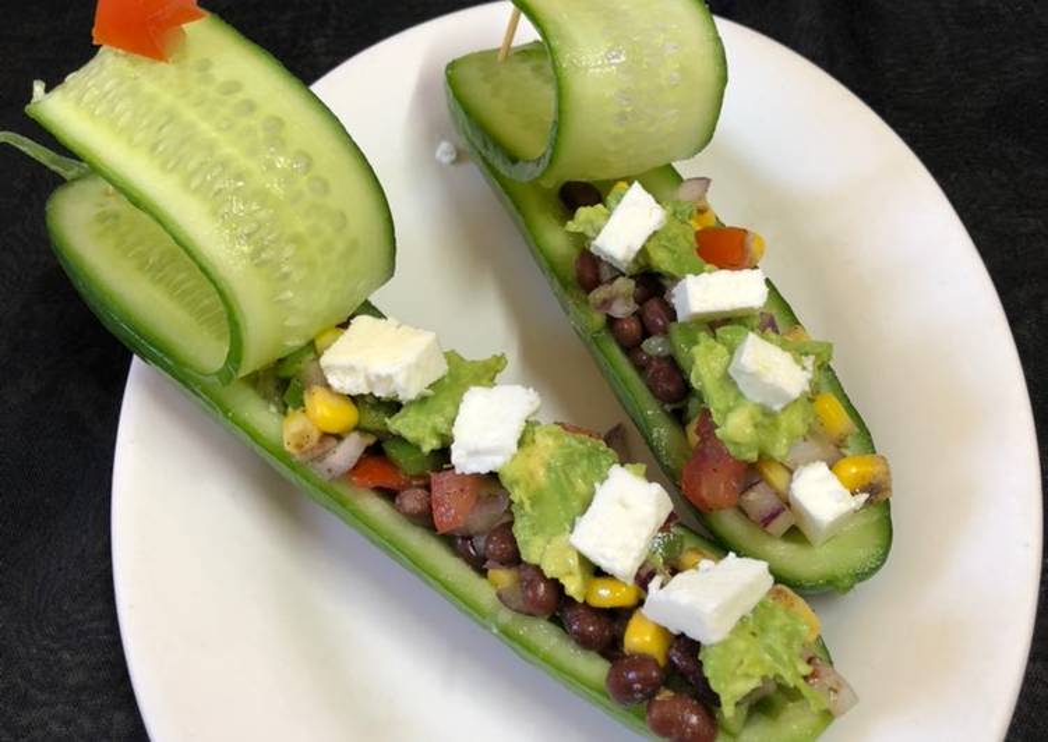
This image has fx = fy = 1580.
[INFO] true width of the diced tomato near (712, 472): 1.2 centimetres
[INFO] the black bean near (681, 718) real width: 0.8 centimetres
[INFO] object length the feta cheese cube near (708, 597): 2.3 centimetres
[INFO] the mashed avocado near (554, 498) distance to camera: 29.4 centimetres
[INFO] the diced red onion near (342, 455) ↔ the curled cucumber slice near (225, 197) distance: 5.5 centimetres
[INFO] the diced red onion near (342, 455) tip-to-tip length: 1.3 centimetres
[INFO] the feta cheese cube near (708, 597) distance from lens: 27.1 centimetres
